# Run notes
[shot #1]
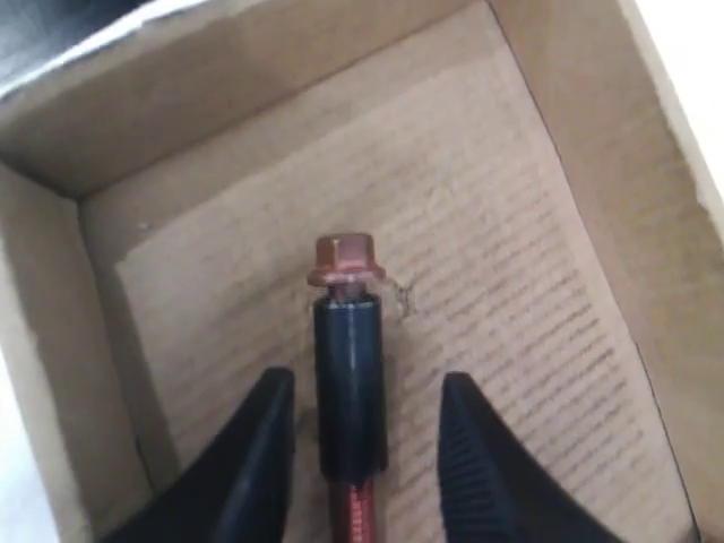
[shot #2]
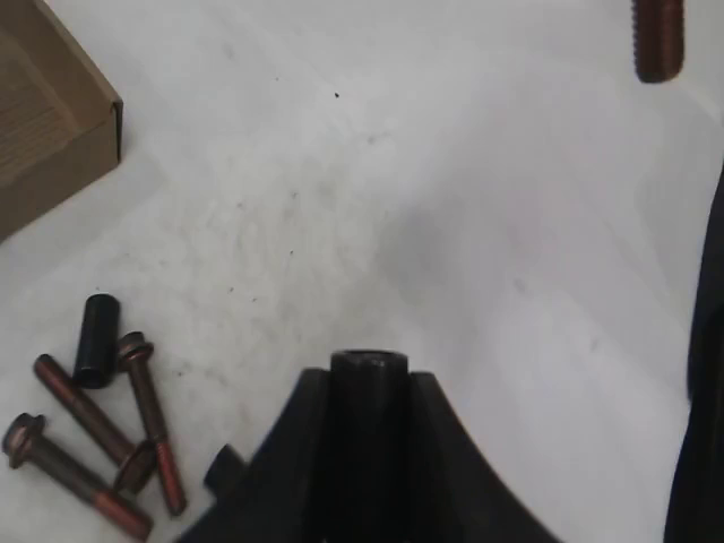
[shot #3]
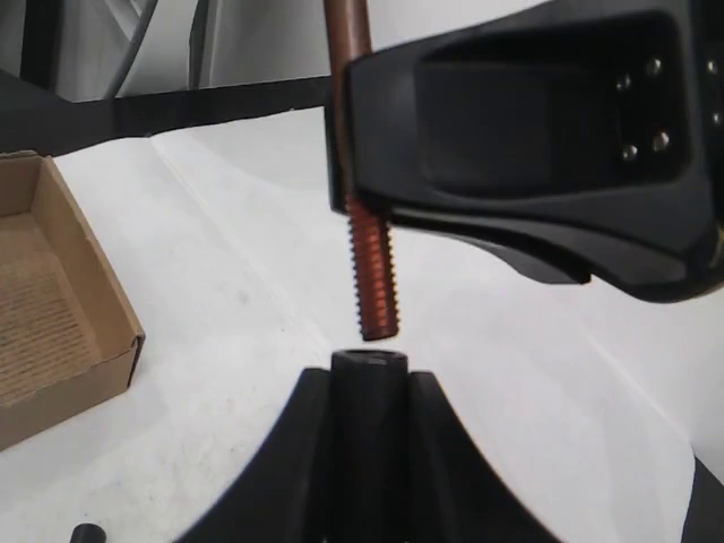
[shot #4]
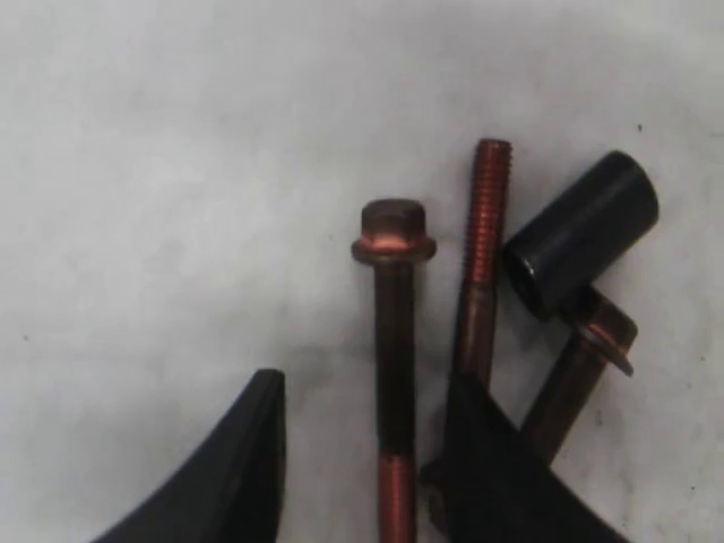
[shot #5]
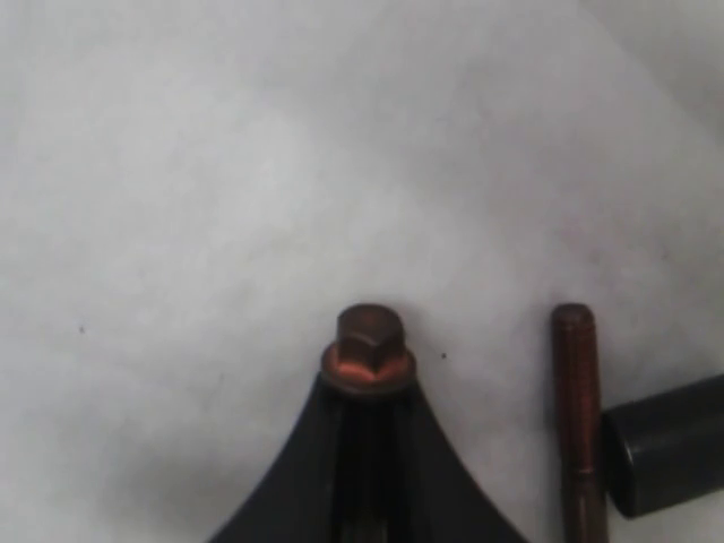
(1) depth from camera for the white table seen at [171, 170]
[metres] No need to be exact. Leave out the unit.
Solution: 0.11
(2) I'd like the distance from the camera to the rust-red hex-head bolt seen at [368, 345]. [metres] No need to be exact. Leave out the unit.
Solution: 0.10
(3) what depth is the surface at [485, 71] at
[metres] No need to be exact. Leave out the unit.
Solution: 0.11
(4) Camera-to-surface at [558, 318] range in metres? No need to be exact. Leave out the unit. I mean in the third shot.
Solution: 0.56
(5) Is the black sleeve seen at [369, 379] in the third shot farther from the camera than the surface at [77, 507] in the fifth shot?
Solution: no
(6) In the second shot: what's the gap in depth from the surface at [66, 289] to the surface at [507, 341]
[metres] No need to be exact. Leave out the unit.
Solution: 0.07
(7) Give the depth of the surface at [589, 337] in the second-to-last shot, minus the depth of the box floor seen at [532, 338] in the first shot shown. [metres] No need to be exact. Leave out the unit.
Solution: -0.04
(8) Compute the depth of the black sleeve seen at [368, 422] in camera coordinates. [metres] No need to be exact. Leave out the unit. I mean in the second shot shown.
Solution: 0.11
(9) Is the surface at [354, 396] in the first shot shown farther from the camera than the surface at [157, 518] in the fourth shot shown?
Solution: yes
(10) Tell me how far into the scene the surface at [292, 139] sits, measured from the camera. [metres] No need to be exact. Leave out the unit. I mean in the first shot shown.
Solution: 0.15
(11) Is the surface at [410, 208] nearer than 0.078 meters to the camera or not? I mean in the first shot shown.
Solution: no
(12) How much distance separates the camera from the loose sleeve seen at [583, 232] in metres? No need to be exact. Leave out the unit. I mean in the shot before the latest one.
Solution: 0.11
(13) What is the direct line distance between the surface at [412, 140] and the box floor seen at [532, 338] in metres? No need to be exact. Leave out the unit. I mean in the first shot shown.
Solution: 0.06
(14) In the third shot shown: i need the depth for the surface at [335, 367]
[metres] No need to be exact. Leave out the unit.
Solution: 0.11
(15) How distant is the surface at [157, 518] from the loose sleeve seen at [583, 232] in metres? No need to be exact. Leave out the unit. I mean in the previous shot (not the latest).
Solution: 0.09
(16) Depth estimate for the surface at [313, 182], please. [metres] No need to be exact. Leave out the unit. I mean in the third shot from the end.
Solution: 0.56
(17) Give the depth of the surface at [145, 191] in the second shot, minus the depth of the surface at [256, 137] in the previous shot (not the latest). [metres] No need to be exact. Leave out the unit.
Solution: 0.18
